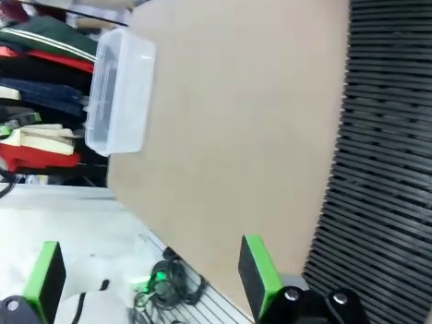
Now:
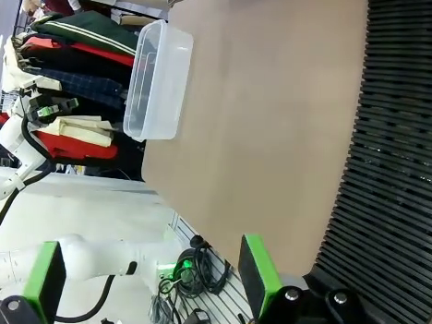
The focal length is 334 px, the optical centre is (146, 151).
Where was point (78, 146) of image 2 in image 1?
[39, 155]
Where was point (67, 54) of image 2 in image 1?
[24, 62]
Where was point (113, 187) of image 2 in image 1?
[76, 196]
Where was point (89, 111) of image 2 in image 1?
[48, 119]
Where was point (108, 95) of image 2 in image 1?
[67, 102]
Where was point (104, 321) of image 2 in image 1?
out of view
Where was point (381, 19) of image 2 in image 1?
[363, 33]
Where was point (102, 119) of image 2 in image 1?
[63, 127]
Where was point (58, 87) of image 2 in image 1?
[16, 96]
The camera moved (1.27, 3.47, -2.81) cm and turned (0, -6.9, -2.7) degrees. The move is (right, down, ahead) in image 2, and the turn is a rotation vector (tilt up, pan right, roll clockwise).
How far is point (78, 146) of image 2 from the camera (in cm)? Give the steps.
Same point in image 1: (39, 155)
Lens distortion: small
Corrected for the turn = (39, 155) rotated by (0, 6.9, 2.7) degrees = (82, 151)
Disparity in y = 151 - 146 = 5 px, too small to triangulate
Estimated depth: about 208.1 cm
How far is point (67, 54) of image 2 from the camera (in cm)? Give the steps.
Same point in image 1: (24, 62)
Lens distortion: too large to triangulate
Estimated depth: about 180.3 cm
